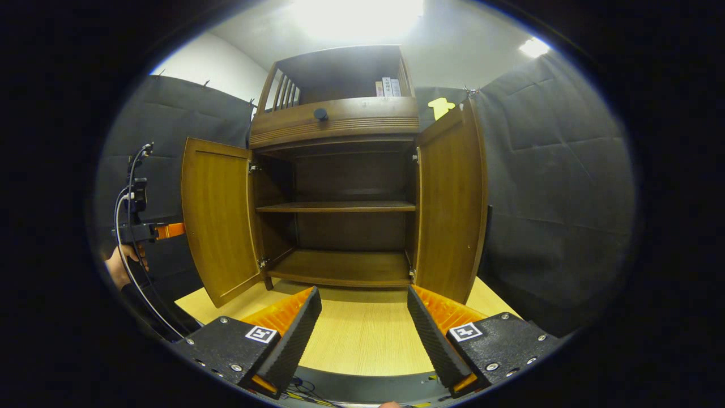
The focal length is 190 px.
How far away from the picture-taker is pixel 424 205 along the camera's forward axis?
44.8 centimetres

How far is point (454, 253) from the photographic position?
28.1 centimetres

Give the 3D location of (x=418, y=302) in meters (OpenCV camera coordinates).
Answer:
(0.040, 0.078, 0.112)

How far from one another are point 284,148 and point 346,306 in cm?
59.8

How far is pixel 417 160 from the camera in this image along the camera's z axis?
0.464 m

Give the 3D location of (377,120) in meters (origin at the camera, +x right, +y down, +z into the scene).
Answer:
(0.039, -0.277, 0.453)

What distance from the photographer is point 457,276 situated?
10.21 inches

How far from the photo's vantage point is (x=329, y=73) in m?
0.665

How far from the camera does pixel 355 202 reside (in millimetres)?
633

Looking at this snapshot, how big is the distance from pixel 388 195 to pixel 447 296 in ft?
1.804

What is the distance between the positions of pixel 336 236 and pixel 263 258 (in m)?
0.372

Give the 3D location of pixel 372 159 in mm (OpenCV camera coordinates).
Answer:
(38, -240, 758)

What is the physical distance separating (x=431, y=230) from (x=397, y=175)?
0.419m

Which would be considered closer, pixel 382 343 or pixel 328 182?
pixel 382 343

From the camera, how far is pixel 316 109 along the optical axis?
42.8 centimetres

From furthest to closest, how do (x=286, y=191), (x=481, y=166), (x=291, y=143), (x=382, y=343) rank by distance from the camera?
1. (x=286, y=191)
2. (x=291, y=143)
3. (x=382, y=343)
4. (x=481, y=166)

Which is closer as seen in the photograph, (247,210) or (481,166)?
(481,166)

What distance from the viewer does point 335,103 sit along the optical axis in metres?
0.461

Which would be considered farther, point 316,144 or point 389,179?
point 389,179

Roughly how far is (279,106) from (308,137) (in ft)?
1.252

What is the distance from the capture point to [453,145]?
0.268m

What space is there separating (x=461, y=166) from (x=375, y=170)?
53.3 centimetres

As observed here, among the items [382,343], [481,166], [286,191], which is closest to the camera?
[481,166]
